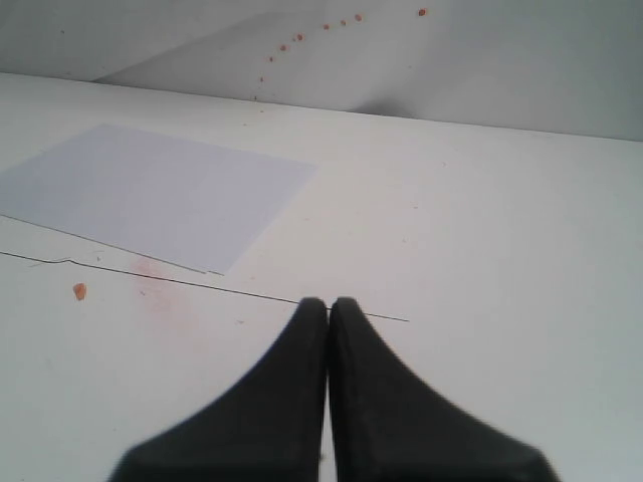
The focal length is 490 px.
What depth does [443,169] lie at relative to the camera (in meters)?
0.569

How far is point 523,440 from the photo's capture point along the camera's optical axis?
11.46 inches

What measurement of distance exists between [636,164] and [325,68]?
0.404m

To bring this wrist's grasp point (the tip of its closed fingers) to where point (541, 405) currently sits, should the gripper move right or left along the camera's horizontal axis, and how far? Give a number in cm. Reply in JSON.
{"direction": "right", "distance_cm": 13.6}

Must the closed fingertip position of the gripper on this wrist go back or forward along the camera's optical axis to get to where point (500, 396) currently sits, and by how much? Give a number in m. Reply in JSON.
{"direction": "forward", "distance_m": 0.196}

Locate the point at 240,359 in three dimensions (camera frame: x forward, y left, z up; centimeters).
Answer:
(33.4, 5.4, -9.3)

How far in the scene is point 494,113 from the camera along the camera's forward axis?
2.184 feet

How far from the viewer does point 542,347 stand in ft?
1.148

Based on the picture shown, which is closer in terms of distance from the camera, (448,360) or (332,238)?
(448,360)

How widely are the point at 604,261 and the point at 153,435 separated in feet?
1.258

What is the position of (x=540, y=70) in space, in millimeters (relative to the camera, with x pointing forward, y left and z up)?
(620, -272, 187)

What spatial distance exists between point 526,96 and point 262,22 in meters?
0.359

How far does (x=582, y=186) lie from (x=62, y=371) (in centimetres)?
52.1

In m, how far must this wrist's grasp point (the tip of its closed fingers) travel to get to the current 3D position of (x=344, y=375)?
0.038

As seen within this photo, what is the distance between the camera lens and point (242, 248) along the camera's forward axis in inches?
17.17

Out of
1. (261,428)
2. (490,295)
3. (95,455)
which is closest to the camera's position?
(261,428)

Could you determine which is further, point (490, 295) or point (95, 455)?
point (490, 295)

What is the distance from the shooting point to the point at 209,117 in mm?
676

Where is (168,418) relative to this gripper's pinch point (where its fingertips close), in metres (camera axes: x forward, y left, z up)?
(0.177, 0.092, -0.083)

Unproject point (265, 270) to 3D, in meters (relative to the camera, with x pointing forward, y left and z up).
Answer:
(0.411, 0.046, -0.041)

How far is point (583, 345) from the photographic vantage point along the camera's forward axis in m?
0.353

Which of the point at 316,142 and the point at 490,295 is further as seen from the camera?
the point at 316,142

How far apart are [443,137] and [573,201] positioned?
0.187 metres

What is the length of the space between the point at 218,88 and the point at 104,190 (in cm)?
28.7

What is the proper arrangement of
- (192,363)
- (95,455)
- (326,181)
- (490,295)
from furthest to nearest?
1. (326,181)
2. (490,295)
3. (192,363)
4. (95,455)

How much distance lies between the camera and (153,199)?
19.67 inches

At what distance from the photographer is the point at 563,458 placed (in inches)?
11.12
